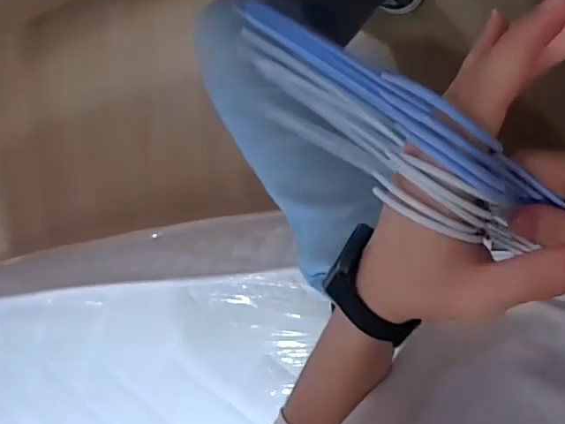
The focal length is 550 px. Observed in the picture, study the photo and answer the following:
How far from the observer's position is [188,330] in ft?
2.322

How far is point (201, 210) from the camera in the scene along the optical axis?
3.824ft

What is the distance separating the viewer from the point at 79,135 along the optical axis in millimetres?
1265

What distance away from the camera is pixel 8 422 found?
0.949 meters

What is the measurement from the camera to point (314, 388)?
344 millimetres

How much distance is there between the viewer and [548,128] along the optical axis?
95.3 cm

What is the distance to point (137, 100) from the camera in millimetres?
1211
